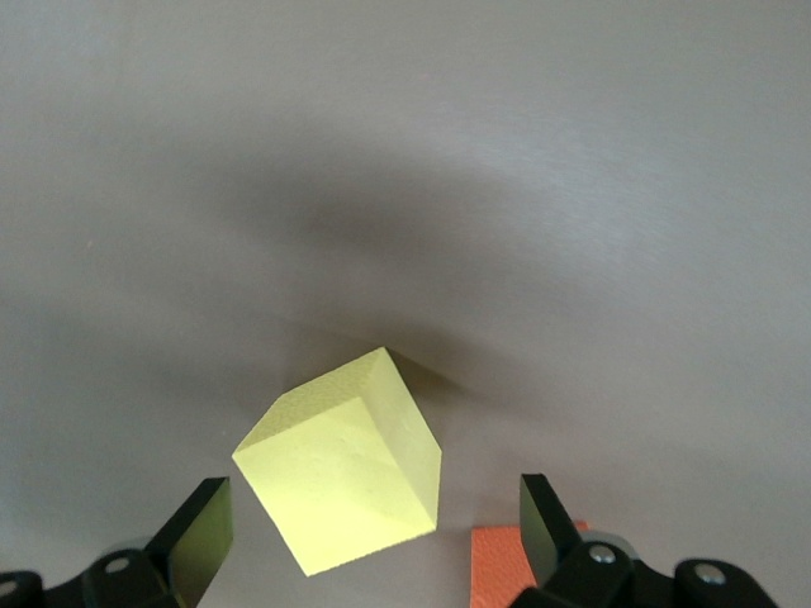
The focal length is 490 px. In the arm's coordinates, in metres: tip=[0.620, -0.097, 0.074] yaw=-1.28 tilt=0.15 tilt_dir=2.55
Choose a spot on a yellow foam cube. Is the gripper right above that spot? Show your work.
Yellow foam cube: pixel (342, 459)
Spot straight below the gripper: (385, 454)
Offset right in the picture ≈ -0.017 m
Offset up in the picture ≈ -0.003 m
Picture right, in the arm's axes = (cos(yaw), sin(yaw)) = (cos(-1.28), sin(-1.28)) = (0.287, -0.958)
Picture up, in the arm's axes = (-sin(yaw), cos(yaw)) = (0.958, 0.287)
Move = offset right * picture right + offset up * picture up = -0.017 * (0.287, -0.958) + (-0.003) * (0.958, 0.287) = (-0.008, 0.015) m
Goal = tip + move = (0.620, -0.097) + (-0.008, 0.015) = (0.612, -0.082) m
Distance to move = sqrt((-0.008)^2 + 0.015^2) = 0.017 m
Lined up (within 0.02 m)? 0.017 < 0.02, so yes
